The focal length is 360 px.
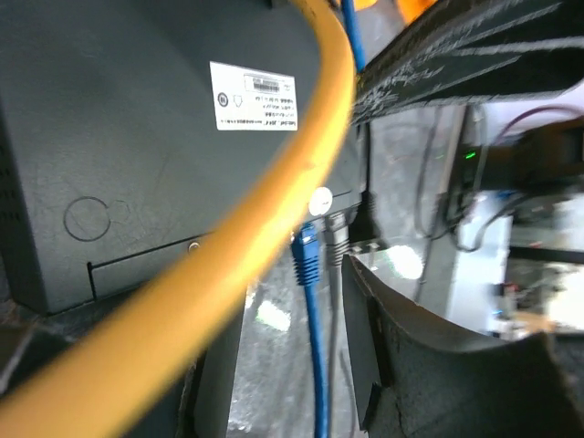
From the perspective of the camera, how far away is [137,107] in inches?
3.78

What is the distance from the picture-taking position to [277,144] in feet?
0.47

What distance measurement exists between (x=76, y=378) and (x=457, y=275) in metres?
0.52

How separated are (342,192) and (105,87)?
0.407 feet

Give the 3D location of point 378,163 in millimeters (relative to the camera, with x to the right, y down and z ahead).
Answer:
(64, -44, 281)

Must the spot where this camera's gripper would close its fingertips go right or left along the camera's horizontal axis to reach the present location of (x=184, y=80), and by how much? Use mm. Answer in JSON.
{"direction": "left", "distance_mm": 32}

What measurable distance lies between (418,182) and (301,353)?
0.22 metres

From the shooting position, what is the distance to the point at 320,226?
200 millimetres

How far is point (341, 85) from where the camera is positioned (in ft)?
0.21

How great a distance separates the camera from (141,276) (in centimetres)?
9.9

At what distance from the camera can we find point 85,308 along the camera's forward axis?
0.358 ft

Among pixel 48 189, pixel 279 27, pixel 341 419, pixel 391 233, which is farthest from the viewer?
pixel 391 233

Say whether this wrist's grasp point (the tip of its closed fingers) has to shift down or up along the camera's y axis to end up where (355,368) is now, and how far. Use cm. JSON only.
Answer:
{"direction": "down", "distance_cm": 3.0}

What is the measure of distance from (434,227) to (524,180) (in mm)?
125

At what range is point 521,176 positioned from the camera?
0.42m

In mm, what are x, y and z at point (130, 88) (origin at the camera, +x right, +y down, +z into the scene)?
(-44, -35, 94)

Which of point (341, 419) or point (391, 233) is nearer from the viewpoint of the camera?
point (341, 419)

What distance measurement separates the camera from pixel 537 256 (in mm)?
3430

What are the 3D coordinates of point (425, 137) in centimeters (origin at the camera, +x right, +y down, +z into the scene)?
(13.4, -8.7, 37.1)

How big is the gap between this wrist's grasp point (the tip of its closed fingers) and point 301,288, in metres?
0.06

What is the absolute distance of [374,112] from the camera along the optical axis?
0.380 feet

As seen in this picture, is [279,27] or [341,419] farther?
[341,419]

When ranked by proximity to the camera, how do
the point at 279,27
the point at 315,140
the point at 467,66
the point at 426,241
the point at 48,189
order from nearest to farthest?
the point at 315,140 → the point at 48,189 → the point at 467,66 → the point at 279,27 → the point at 426,241

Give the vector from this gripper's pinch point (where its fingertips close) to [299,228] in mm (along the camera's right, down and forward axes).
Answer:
(3, -15, 25)

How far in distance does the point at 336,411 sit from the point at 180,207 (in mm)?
204

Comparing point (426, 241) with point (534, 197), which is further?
point (534, 197)

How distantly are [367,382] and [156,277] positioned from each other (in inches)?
2.62
